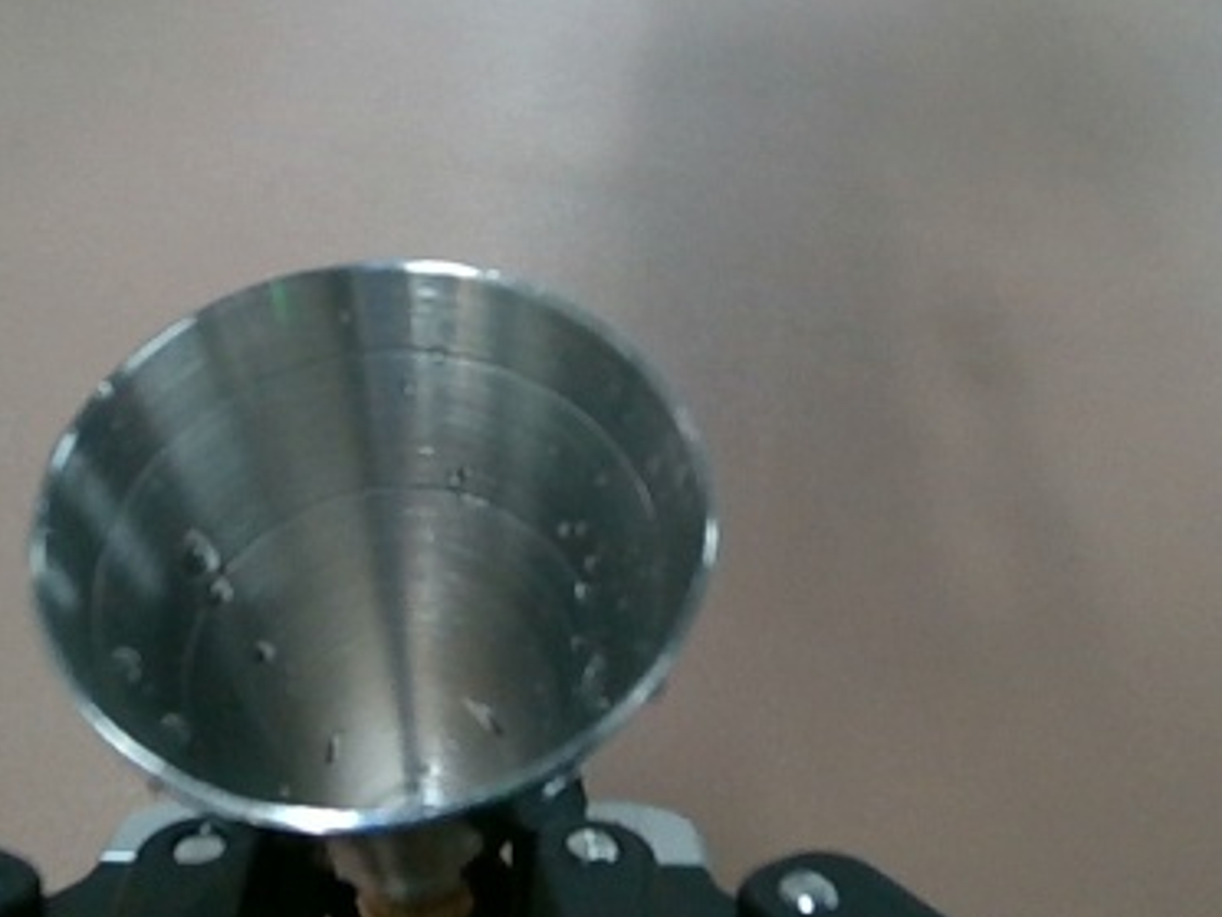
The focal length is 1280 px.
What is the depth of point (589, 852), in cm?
11.6
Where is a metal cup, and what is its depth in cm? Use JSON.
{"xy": [376, 537], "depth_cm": 12.9}
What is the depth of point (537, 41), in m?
0.566
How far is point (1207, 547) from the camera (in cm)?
30.1
